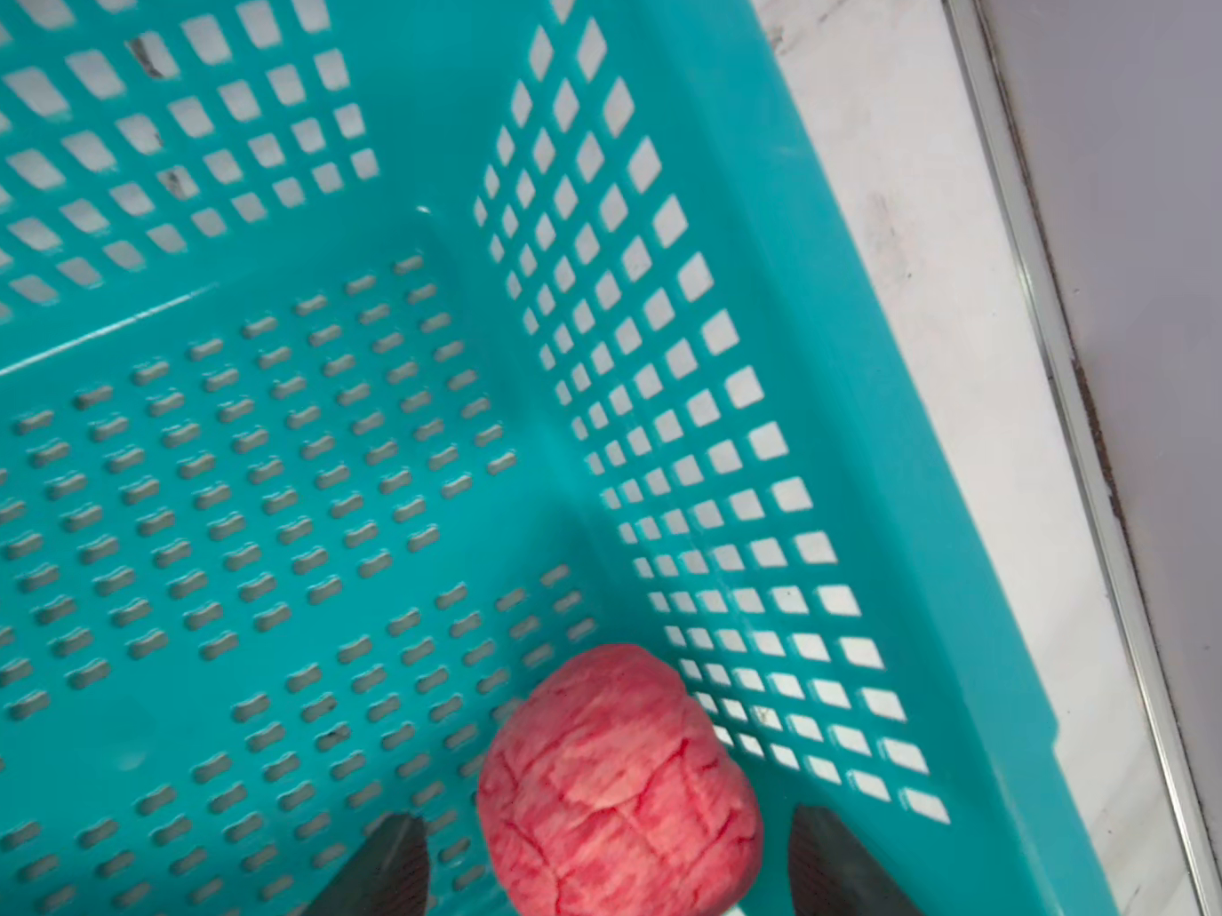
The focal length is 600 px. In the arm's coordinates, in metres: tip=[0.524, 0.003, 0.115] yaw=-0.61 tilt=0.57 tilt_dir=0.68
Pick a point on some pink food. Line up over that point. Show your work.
Pink food: pixel (619, 850)
Spot straight below the gripper: (565, 754)
Offset right in the image ≈ 0.011 m
Offset up in the image ≈ -0.018 m
Image right, in the arm's axes = (cos(yaw), sin(yaw)) = (cos(-0.61), sin(-0.61)) = (0.820, -0.573)
Image up, in the arm's axes = (-sin(yaw), cos(yaw)) = (0.573, 0.820)
Move = offset right × image right + offset up × image up = 0.011 × (0.820, -0.573) + (-0.018) × (0.573, 0.820) = (-0.001, -0.021) m
Goal = tip + move = (0.524, 0.003) + (-0.001, -0.021) = (0.523, -0.018) m
Distance to move = √((-0.001)² + (-0.021)²) = 0.021 m
Lined up before the move (within 0.02 m)? 0.021 ≥ 0.02, so no
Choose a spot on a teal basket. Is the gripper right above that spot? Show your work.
Teal basket: pixel (777, 259)
Spot straight below the gripper: (565, 754)
Offset right in the image ≈ 0.028 m
Offset up in the image ≈ 0.086 m
Image right, in the arm's axes = (cos(yaw), sin(yaw)) = (cos(-0.61), sin(-0.61)) = (0.820, -0.573)
Image up, in the arm's axes = (-sin(yaw), cos(yaw)) = (0.573, 0.820)
Move = offset right × image right + offset up × image up = 0.028 × (0.820, -0.573) + 0.086 × (0.573, 0.820) = (0.072, 0.054) m
Goal = tip + move = (0.524, 0.003) + (0.072, 0.054) = (0.596, 0.057) m
Distance to move = √(0.072² + 0.054²) = 0.090 m
Lined up (within 0.02 m)? 0.090 ≥ 0.02, so no
